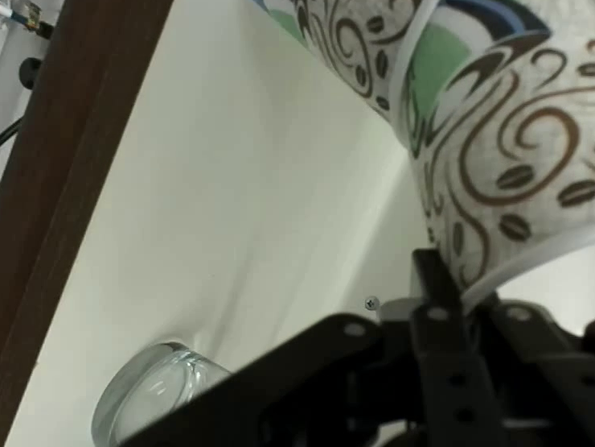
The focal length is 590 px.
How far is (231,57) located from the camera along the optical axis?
0.276 metres

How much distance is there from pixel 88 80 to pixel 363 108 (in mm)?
216

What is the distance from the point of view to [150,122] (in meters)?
0.252

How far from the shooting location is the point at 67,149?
0.838ft

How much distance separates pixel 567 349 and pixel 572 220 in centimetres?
2.8

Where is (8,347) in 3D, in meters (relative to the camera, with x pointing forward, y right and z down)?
(0.266, -0.126, 0.054)

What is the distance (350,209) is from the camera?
1.578ft

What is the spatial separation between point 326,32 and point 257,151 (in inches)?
5.00

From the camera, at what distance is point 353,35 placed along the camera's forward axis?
197 mm

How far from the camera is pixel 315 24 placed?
21.3 centimetres

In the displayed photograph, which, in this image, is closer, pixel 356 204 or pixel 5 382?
pixel 5 382

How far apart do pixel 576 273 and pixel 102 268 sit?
0.194 metres

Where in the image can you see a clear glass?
(158, 389)

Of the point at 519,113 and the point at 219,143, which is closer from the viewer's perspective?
the point at 519,113

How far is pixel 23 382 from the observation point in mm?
262

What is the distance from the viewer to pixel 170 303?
0.322 meters

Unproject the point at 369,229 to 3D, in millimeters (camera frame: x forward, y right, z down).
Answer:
(517, 64, 5)

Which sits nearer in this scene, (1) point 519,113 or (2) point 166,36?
(1) point 519,113
